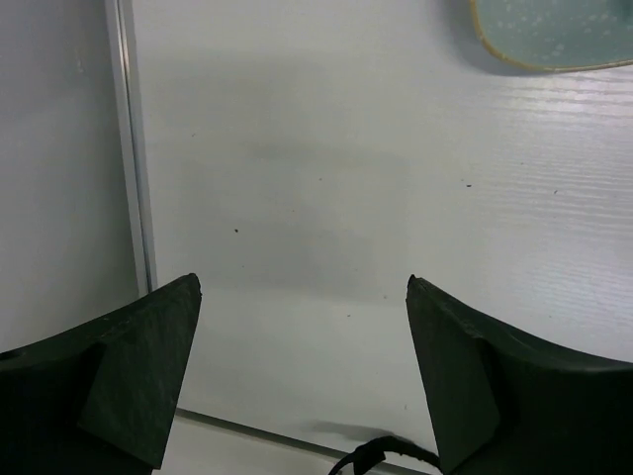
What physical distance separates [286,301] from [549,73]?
20.2 cm

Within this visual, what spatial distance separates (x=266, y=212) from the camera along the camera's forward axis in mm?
251

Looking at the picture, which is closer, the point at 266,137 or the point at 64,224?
the point at 266,137

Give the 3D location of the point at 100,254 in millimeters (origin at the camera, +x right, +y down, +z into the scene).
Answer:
(-184, 14, 322)

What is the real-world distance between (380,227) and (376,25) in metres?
0.110

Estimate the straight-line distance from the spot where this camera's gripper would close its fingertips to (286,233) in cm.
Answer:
10.6

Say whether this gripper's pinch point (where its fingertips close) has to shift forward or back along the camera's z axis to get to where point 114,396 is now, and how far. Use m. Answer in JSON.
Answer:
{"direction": "back", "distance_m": 0.062}

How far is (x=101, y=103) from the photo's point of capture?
264 millimetres

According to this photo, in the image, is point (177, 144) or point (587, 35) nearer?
point (587, 35)

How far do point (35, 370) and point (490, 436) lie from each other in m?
0.085

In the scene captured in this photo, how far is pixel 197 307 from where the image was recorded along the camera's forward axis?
147 mm

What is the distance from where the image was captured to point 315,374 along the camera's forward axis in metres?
0.284

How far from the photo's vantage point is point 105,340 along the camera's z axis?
8.5cm

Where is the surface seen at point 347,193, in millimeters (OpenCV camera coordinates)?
(16, -27, 233)

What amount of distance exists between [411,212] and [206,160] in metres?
0.134

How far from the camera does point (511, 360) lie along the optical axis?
0.070 meters

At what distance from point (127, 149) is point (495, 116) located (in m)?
0.231

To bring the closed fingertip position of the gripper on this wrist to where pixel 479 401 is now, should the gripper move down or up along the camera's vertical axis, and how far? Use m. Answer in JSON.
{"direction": "down", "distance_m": 0.017}

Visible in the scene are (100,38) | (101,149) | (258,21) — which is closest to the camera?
(258,21)

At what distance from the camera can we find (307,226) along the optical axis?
0.247 m

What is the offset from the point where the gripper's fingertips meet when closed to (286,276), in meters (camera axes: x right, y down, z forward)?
(-0.016, 0.008, 0.114)

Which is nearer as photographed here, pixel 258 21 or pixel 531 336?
pixel 531 336

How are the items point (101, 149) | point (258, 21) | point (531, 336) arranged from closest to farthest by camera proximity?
point (531, 336) < point (258, 21) < point (101, 149)

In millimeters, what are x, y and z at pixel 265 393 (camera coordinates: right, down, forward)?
(-43, 122, 303)

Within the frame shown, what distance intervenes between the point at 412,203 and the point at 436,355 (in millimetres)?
127

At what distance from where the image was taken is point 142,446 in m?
0.101

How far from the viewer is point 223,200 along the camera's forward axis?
0.256 meters
